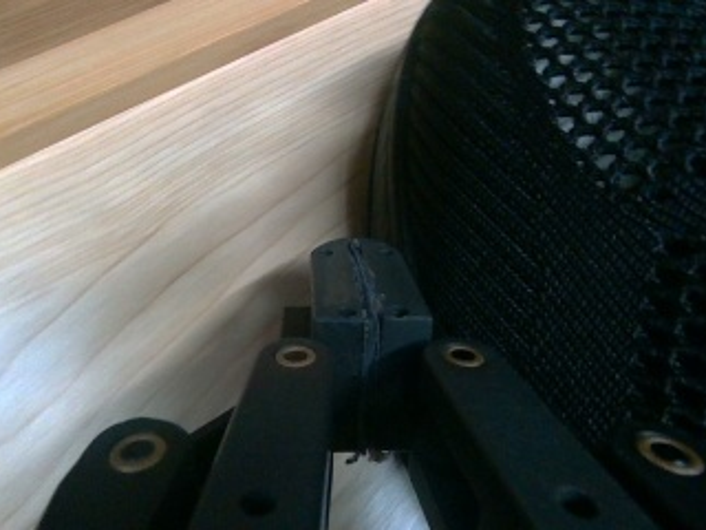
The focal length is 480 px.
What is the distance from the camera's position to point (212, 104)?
13.6 cm

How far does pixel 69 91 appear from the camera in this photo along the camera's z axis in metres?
0.120

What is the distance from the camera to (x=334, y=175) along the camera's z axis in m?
0.134

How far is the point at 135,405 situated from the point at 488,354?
0.248 feet

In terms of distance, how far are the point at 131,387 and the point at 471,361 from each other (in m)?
0.074

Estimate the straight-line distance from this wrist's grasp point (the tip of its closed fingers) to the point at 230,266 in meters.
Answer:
0.031

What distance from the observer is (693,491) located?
0.056m

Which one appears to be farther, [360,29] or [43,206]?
[360,29]

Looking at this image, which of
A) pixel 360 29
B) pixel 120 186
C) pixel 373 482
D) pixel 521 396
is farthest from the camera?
pixel 360 29

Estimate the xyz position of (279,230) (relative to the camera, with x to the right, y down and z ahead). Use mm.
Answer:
(-20, -9, 124)

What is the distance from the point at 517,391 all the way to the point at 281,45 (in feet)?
0.413

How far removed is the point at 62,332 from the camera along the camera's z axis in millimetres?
105

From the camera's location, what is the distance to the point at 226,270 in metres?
0.118

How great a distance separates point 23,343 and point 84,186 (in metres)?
0.042

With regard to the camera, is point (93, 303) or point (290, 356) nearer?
point (290, 356)

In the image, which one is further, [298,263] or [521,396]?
[298,263]

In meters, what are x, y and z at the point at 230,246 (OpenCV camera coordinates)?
(-0.032, -0.005, 0.120)

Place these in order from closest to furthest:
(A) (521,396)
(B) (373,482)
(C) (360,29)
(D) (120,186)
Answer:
(A) (521,396) < (B) (373,482) < (D) (120,186) < (C) (360,29)

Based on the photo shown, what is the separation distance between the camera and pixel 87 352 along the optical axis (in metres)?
0.104

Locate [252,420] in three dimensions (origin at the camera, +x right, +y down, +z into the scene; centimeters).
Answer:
(-1.3, 2.0, 6.0)

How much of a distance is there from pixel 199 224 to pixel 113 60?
52mm

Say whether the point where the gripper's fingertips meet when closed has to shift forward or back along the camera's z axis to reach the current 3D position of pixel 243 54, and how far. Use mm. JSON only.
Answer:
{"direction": "forward", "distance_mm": 30}

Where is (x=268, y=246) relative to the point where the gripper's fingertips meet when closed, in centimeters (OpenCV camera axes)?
(-2.0, -1.2, 0.8)

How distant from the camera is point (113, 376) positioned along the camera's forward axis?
10.3cm

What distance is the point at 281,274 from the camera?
12.0 cm

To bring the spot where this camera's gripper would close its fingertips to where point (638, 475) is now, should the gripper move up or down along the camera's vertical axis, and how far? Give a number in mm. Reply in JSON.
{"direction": "down", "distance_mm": 17}

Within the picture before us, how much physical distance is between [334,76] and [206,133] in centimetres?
4.4
